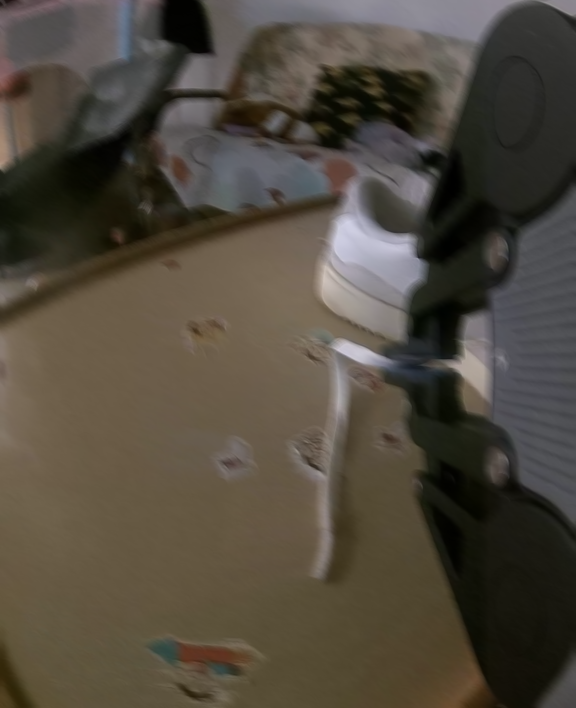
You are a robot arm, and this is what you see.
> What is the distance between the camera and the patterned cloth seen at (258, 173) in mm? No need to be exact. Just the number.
877
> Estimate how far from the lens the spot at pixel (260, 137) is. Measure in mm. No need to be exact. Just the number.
1005
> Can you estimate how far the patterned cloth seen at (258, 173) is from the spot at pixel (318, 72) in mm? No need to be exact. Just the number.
637
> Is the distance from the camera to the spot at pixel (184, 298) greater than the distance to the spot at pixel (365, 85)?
no
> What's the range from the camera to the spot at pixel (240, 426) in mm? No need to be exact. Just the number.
170
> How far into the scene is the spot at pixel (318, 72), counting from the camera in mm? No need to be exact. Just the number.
1063
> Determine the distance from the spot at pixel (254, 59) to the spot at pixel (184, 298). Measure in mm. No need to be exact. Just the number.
1495
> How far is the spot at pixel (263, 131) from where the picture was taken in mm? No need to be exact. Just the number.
1012
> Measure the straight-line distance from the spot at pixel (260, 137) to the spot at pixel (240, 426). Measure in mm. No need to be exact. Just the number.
1104
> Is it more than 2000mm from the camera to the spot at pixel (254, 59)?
no
